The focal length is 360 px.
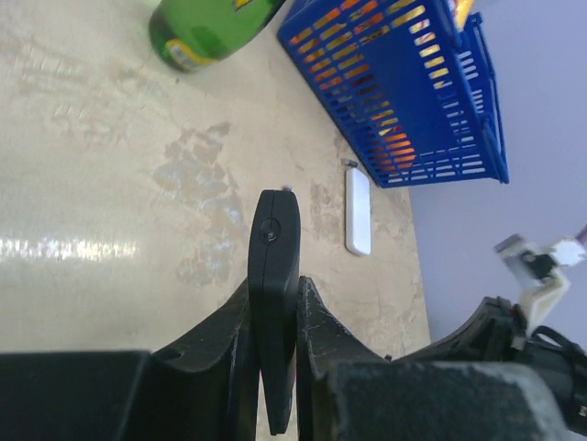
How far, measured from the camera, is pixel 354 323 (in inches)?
20.20

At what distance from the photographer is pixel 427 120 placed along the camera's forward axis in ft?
1.66

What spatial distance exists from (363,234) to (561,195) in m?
0.41

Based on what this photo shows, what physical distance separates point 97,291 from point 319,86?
0.41 metres

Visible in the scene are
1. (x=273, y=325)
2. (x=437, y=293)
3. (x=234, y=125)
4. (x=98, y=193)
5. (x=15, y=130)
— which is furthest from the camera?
(x=437, y=293)

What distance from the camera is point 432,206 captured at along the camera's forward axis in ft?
2.62

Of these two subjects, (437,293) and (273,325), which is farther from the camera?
(437,293)

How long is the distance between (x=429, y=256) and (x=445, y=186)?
16.0 centimetres

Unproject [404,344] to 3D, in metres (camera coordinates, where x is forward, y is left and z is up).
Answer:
(0.641, -0.188, -0.217)

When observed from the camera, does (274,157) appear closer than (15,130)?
No

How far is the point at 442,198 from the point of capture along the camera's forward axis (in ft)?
2.58

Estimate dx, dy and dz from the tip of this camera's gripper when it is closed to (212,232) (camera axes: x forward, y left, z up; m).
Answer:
(0.186, 0.073, 0.016)

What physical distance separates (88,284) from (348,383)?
25.8cm

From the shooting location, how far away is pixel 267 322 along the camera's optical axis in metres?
0.10

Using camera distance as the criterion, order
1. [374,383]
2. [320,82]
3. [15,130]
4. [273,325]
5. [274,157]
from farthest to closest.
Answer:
[320,82] → [274,157] → [15,130] → [273,325] → [374,383]

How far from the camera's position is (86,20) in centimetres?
27.1

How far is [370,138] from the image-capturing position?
22.45 inches

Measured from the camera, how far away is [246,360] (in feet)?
0.29

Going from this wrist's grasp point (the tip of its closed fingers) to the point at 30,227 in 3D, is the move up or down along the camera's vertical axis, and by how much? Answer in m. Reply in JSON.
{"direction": "up", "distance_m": 0.022}

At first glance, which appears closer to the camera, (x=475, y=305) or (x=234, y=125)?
(x=234, y=125)

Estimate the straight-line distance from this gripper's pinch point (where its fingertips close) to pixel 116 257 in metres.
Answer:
0.17

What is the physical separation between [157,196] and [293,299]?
0.756 ft

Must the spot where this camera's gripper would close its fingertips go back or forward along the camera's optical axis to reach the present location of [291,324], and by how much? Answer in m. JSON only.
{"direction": "back", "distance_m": 0.044}

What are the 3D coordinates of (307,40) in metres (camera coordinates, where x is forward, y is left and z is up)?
(0.464, -0.011, 0.238)

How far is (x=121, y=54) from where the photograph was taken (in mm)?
289

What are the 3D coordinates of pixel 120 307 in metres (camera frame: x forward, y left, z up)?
(0.255, 0.128, -0.060)
